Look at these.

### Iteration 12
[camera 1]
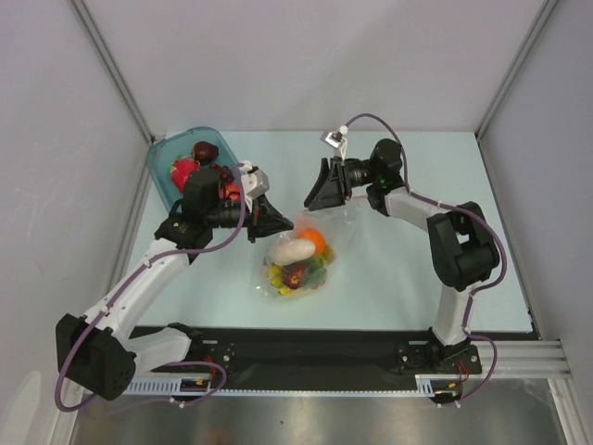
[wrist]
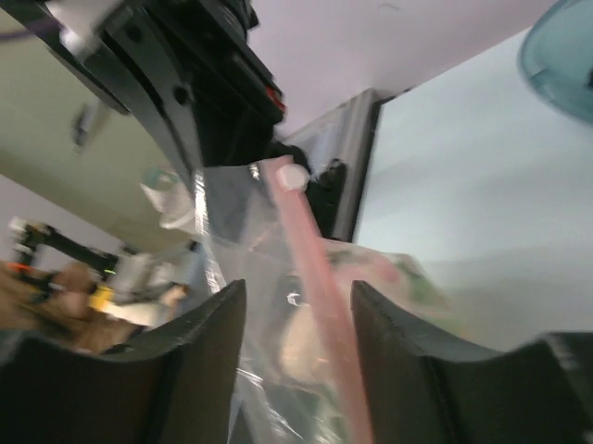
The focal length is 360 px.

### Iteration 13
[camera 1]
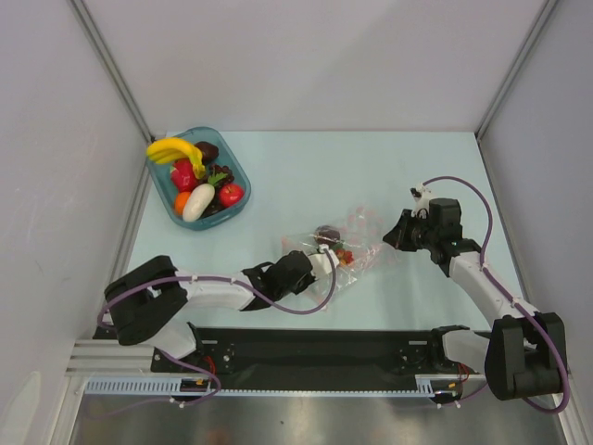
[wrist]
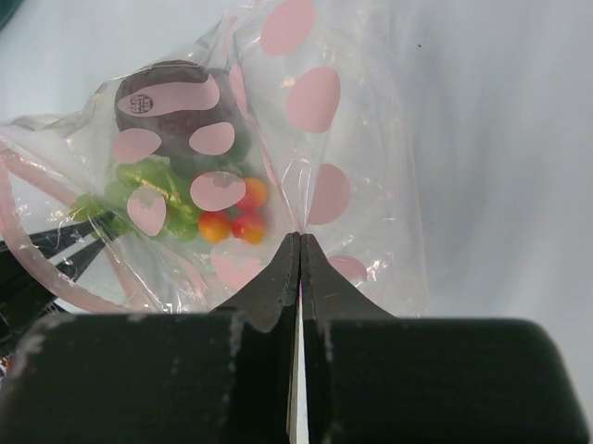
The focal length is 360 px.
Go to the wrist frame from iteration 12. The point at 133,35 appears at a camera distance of 176 millimeters.
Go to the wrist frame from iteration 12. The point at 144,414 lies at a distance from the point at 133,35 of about 179 millimeters.
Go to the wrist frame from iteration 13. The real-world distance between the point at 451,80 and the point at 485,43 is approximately 27 millimeters.
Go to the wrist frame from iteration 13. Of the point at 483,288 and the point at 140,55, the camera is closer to the point at 483,288.
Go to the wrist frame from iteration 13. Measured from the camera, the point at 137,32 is 340 millimeters away.
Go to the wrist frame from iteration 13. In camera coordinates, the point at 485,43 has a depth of 195 millimeters.
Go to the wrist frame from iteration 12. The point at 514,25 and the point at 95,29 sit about 603 millimeters from each other.
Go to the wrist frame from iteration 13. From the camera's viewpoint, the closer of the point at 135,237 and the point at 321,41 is the point at 321,41.
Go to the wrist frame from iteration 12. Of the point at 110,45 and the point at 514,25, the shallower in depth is the point at 110,45.
